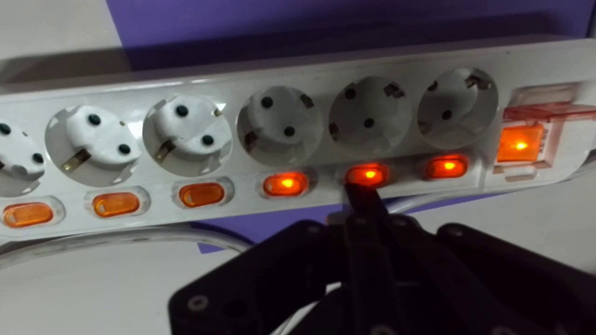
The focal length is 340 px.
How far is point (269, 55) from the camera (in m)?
0.180
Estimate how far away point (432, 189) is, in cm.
18.3
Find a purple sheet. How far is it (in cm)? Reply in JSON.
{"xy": [326, 19], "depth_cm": 17.5}
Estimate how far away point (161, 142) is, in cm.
16.8
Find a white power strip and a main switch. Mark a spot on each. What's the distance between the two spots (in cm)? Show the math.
White power strip: pixel (242, 205), depth ~ 17.6 cm
Main switch: pixel (520, 144), depth ~ 17.5 cm
Offset across the image ~ 14.6 cm
Depth offset = 17.6 - 17.5 = 0.1 cm
Total distance = sqrt(offset across the image**2 + depth offset**2) = sqrt(14.6**2 + 0.1**2) = 14.6 cm
